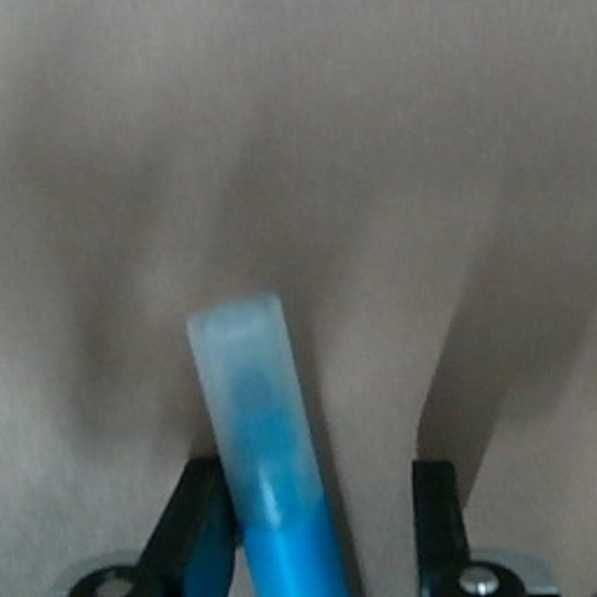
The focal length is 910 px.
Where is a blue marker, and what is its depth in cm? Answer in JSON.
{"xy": [239, 339], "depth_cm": 14.4}
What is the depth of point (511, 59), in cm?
14.6
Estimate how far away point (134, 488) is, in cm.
15.3
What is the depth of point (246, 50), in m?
0.141
